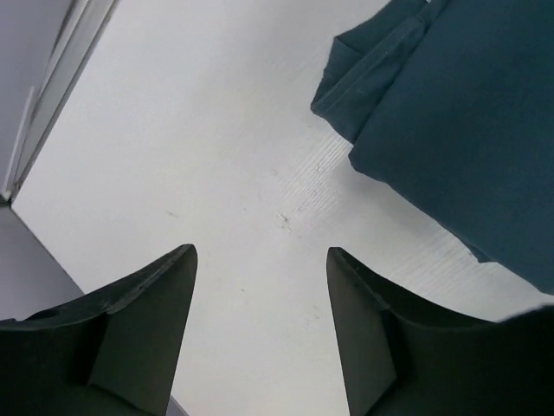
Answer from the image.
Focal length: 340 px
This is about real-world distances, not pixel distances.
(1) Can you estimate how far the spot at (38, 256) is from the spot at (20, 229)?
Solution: ~0.050 m
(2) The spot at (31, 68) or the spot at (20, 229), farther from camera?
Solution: the spot at (20, 229)
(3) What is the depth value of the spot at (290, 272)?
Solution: ~0.347 m
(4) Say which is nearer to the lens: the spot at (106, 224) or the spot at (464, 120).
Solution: the spot at (464, 120)
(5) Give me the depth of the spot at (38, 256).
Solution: ~0.505 m
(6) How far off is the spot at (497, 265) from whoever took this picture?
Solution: ~0.281 m
